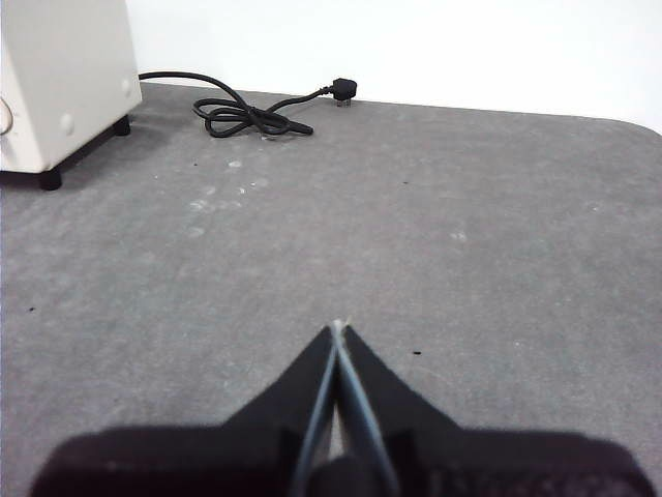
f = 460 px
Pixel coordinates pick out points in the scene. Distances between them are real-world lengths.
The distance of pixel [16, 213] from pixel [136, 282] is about 0.15 m.
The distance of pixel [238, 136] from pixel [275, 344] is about 0.36 m.
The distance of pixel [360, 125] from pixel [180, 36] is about 0.31 m.
